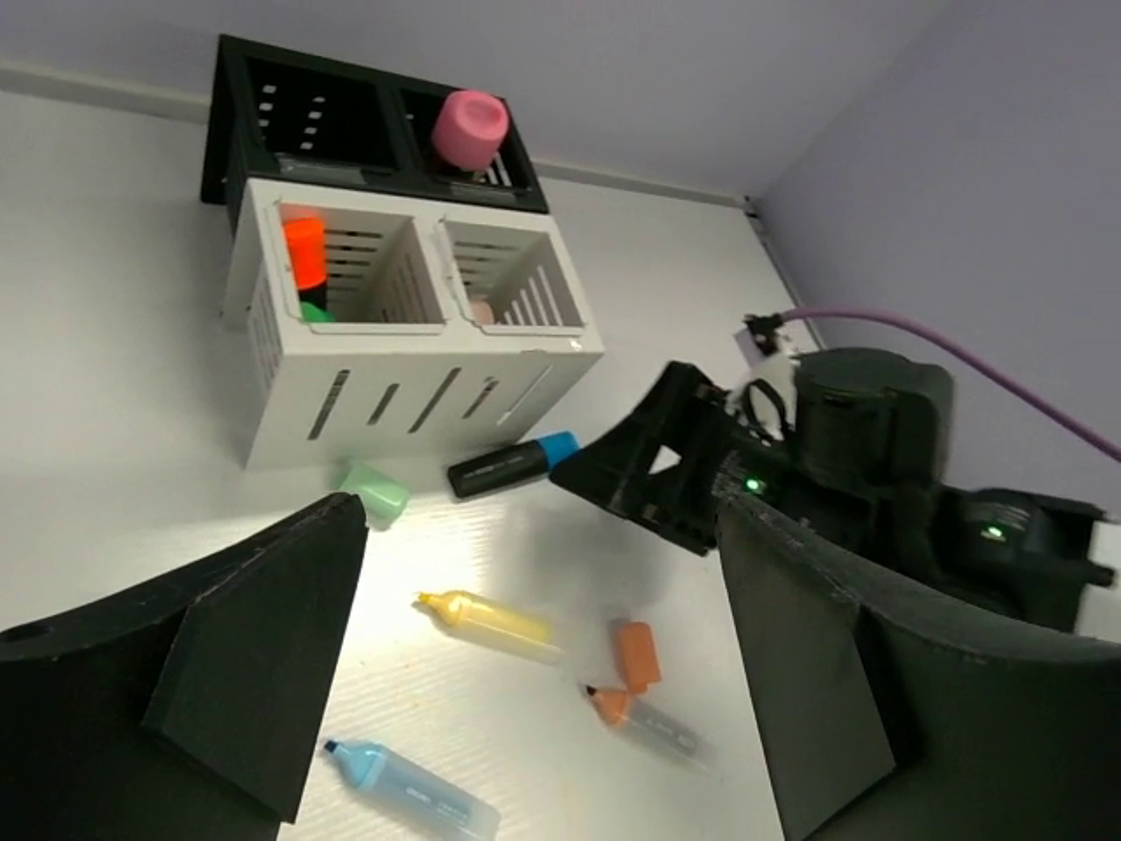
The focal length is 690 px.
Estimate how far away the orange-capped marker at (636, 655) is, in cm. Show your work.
Actual span ≈ 4.5 cm
Edges: (629, 623), (644, 692)
Span in pixels = sqrt((644 - 629)^2 + (692 - 623)^2) = 71 px
Distance = focal length * actual span / span in pixels = 690 * 4.5 / 71 = 43.7 cm
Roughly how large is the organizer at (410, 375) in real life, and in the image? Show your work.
Actual span ≈ 23.2 cm
Edges: (229, 325), (587, 303)
Span in pixels = sqrt((587 - 229)^2 + (325 - 303)^2) = 359 px
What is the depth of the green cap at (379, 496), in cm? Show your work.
Actual span ≈ 3.8 cm
Edges: (347, 478), (401, 509)
Span in pixels = sqrt((401 - 347)^2 + (509 - 478)^2) = 62 px
Distance = focal length * actual span / span in pixels = 690 * 3.8 / 62 = 42.3 cm
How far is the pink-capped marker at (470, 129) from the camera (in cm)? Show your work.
Actual span ≈ 4.7 cm
Edges: (456, 165), (485, 93)
Span in pixels = sqrt((485 - 456)^2 + (165 - 93)^2) = 78 px
Distance = focal length * actual span / span in pixels = 690 * 4.7 / 78 = 41.6 cm
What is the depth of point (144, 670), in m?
0.074
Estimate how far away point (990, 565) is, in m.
0.299
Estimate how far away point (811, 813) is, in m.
0.095
